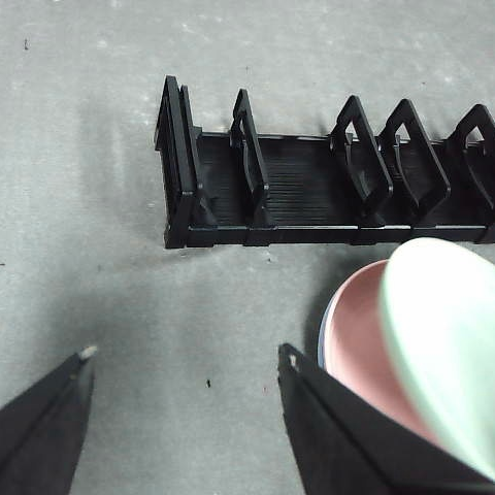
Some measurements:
What is the fingertip distance to the green plate at pixel column 453, row 351?
About 25.9 cm
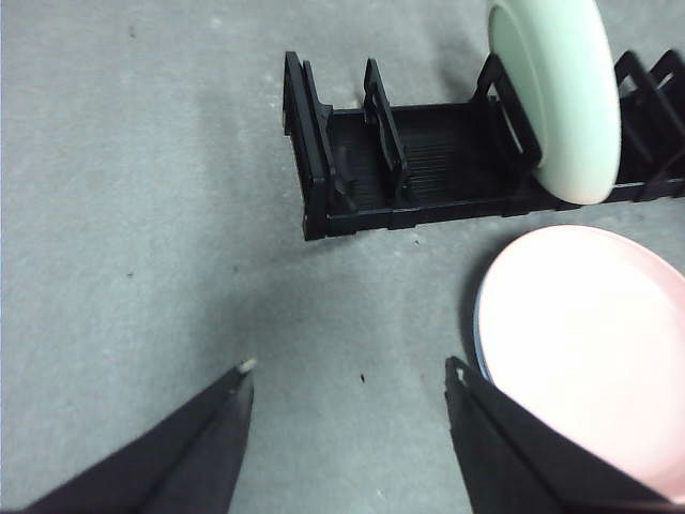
What is the fingertip distance to the green plate at pixel column 558, row 90?
About 23.6 cm
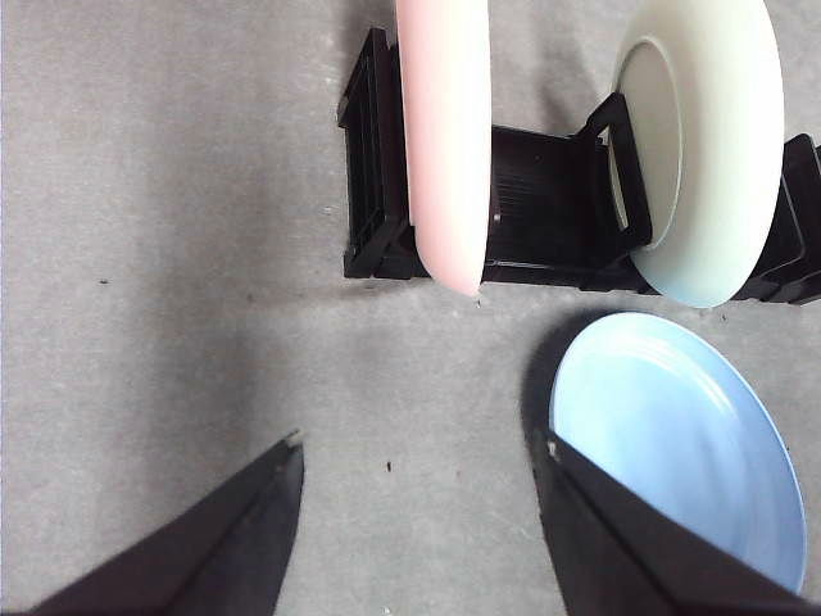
What is the fingertip distance to the blue plate at pixel column 666, row 425?
About 33.4 cm
